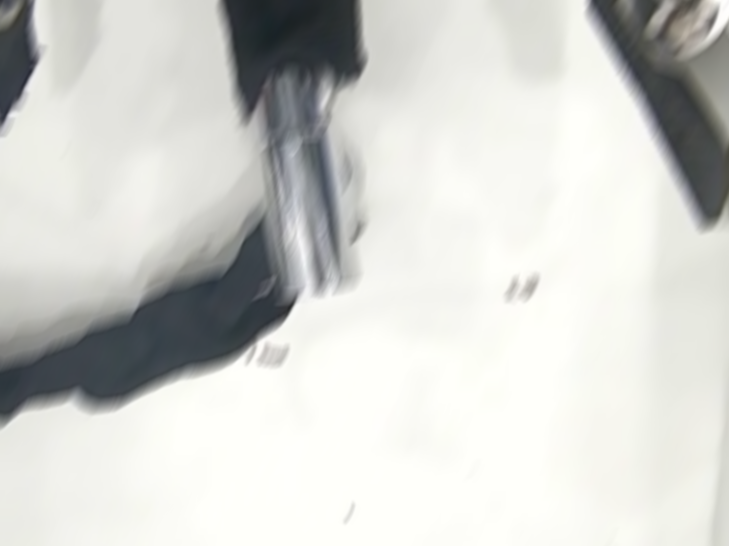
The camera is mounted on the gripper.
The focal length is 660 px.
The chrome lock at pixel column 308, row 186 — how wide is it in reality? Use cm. 1.8
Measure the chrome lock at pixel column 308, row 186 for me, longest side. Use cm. 4.7
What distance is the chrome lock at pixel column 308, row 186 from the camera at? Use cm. 13.4
